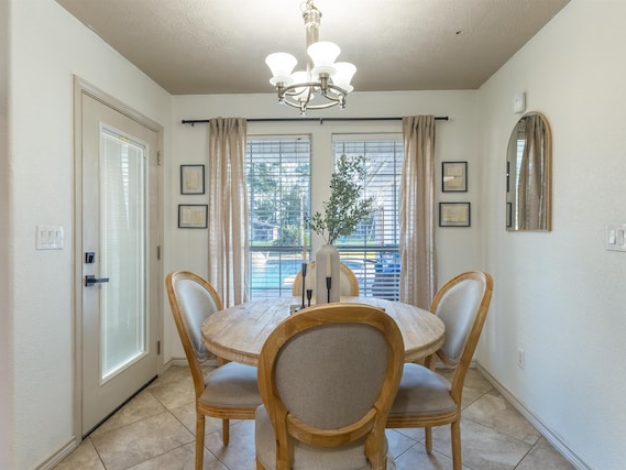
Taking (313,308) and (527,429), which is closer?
(313,308)

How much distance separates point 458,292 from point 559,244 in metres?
0.67

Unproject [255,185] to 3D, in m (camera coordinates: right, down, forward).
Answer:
(-0.53, -0.46, 3.18)

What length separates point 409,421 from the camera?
1493mm

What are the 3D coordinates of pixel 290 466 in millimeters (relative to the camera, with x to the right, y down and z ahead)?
(-71, 757, 1122)

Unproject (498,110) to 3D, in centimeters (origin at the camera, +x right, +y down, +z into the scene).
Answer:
(147, -98, 265)

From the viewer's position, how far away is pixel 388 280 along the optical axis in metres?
3.12

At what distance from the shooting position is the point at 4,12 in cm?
164

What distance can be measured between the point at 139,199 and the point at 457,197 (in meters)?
2.67

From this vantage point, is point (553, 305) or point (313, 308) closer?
point (313, 308)

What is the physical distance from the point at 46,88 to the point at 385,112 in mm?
2434

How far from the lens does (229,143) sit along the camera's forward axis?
3.08 meters

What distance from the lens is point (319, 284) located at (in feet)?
5.82

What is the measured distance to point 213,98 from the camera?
3188 mm

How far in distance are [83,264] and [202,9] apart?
64.8 inches

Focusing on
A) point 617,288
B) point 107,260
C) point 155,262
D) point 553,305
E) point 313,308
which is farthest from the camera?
point 155,262

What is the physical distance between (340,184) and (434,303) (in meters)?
0.97

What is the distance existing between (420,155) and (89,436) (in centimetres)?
312

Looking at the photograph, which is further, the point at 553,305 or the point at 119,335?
the point at 119,335

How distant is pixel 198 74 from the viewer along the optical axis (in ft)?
9.05

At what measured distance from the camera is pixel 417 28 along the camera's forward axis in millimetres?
2090

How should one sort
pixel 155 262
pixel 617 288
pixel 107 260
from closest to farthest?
1. pixel 617 288
2. pixel 107 260
3. pixel 155 262

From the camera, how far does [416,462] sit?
1.84 m
